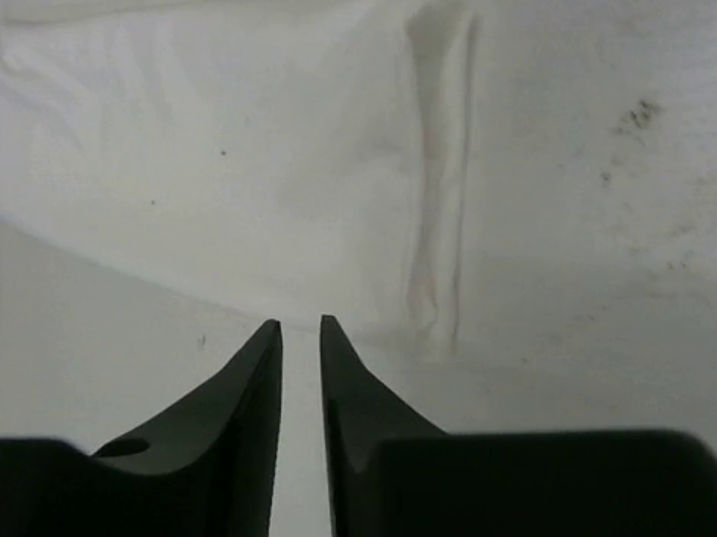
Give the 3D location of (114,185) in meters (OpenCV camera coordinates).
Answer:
(-0.128, -0.043, 0.305)

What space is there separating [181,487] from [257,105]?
0.698 ft

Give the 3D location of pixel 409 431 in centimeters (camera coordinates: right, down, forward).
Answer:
(0.7, 2.2, 8.1)

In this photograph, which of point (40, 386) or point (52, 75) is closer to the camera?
point (52, 75)

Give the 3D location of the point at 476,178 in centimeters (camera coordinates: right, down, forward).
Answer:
(3.7, -2.9, 19.3)

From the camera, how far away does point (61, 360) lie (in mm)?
351

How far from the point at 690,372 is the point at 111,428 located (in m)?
0.28

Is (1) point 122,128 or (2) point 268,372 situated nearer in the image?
(2) point 268,372

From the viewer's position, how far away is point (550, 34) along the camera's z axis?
176 mm

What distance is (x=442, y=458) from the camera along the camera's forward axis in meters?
0.03

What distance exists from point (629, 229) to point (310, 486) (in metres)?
0.16

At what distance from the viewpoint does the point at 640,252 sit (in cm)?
16.8

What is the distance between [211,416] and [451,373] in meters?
0.13

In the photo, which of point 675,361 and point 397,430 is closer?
point 397,430

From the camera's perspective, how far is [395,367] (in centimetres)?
21.6

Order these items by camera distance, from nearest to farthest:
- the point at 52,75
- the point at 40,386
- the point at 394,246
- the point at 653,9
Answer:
the point at 653,9
the point at 394,246
the point at 52,75
the point at 40,386

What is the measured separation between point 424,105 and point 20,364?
0.33 metres

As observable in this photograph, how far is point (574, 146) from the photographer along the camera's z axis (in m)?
0.17

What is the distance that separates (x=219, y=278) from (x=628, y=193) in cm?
16.8

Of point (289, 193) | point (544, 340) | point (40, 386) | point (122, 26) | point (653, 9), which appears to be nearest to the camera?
point (653, 9)

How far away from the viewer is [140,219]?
29.4 cm

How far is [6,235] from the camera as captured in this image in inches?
14.98

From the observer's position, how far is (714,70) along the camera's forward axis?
0.15 metres
